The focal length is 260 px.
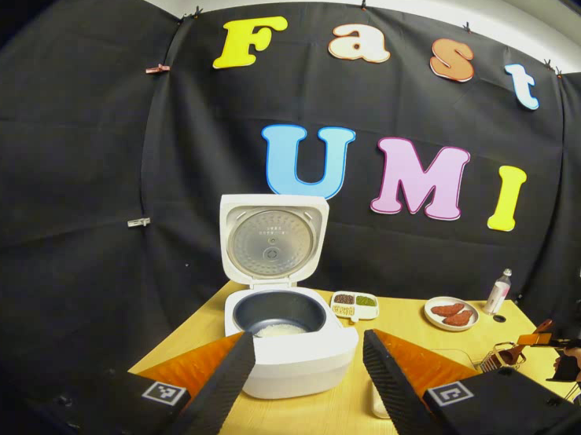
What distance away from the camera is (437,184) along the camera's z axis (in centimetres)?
80.9

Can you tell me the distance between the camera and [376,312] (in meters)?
0.73

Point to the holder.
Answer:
(501, 357)

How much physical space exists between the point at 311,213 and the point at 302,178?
1.240 feet

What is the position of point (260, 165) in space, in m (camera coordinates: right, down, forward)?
(-0.112, -0.219, 0.907)

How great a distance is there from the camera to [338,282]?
0.96 metres

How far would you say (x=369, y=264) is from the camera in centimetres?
92.6

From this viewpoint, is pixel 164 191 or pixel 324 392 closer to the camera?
pixel 324 392

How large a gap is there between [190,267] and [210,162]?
1.715ft

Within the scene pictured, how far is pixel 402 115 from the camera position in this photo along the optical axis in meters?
0.78

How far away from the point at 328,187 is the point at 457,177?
0.51 m

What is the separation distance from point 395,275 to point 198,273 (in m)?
0.84

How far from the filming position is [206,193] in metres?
0.95

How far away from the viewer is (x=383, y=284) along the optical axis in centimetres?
93.3

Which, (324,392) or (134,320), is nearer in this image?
(324,392)

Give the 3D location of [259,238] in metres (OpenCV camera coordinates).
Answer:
(-0.070, 0.053, 0.564)

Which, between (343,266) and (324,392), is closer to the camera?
(324,392)

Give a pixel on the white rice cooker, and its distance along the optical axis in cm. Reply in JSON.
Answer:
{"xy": [292, 361], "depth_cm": 32.6}

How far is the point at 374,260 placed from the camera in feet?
3.02
